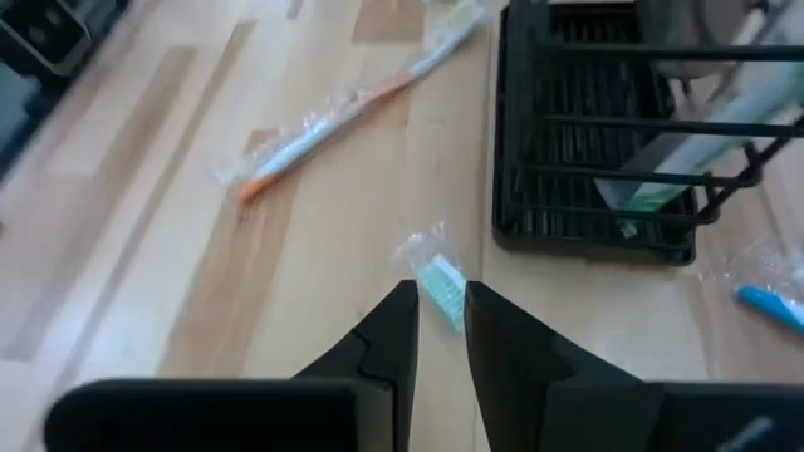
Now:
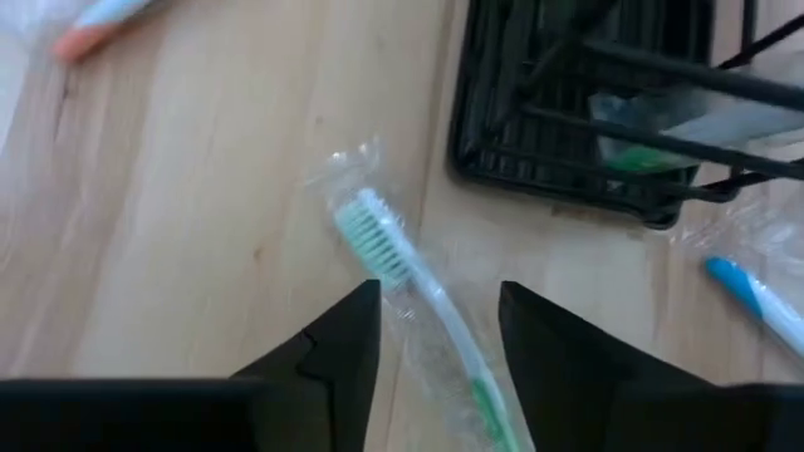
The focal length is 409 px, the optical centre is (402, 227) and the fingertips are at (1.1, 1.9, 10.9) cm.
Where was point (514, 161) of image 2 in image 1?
[546, 223]
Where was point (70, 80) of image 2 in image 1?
[244, 211]
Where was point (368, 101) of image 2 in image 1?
[434, 199]
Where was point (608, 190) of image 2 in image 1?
[627, 236]
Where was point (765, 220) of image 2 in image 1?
[788, 255]
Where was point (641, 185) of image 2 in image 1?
[650, 223]
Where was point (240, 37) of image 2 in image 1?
[347, 173]
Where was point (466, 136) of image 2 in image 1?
[505, 207]
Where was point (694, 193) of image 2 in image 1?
[695, 222]
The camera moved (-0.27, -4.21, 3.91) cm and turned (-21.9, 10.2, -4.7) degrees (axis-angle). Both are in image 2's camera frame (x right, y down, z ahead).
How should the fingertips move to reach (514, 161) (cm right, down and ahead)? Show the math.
Match in image 1: (546, 223)
Lens distortion: small
Without the rotation = (546, 223) rotated by (21.9, -10.2, 4.7) degrees = (481, 72)
Disparity in y = 72 − 161 = -89 px
Pixels from centre = 72 − 227 = -155 px
Depth = (focal length × move down − pixels from centre × move ahead) ÷ disparity = (409 × (-4.21) − (-155) × 3.91) ÷ (-89) = (-1721.89 − (-606.05)) ÷ (-89) = -1115.84 ÷ (-89) = 12.5 cm
Right of the camera = (x − centre x) × depth ÷ focal length = (514 − 402) × 12.5 ÷ 409 = 3.4 cm
Down from the camera = (y − centre y) × depth ÷ focal length = (161 − 227) × 12.5 ÷ 409 = -2.0 cm
Offset = (right, down, depth) − fingertips = (3.4, -2.0, 12.5) − (1.1, 1.9, 10.9) = (2.3, -3.9, 1.6) cm
Would closing now pinch that exact spot? no
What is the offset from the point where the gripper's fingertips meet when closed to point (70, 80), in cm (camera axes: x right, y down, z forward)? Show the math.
Match in image 1: (244, 211)
Lens distortion: small
Without the rotation = (244, 211) rotated by (21.9, -10.2, 4.7) degrees = (139, 13)
Disparity in x = 139 − 70 = 69 px
Pixels from centre = 139 − 402 = -263 px
Depth = (focal length × move right − pixels from centre × move ahead) ÷ disparity = (409 × (-0.27) − (-263) × 3.91) ÷ 69 = (-110.43 − (-1028.33)) ÷ 69 = 917.9 ÷ 69 = 13.3 cm
Right of the camera = (x − centre x) × depth ÷ focal length = (70 − 402) × 13.3 ÷ 409 = -10.8 cm
Down from the camera = (y − centre y) × depth ÷ focal length = (80 − 227) × 13.3 ÷ 409 = -4.8 cm
Offset = (right, down, depth) − fingertips = (-10.8, -4.8, 13.3) − (1.1, 1.9, 10.9) = (-11.9, -6.7, 2.4) cm
Would closing now pinch that exact spot? no
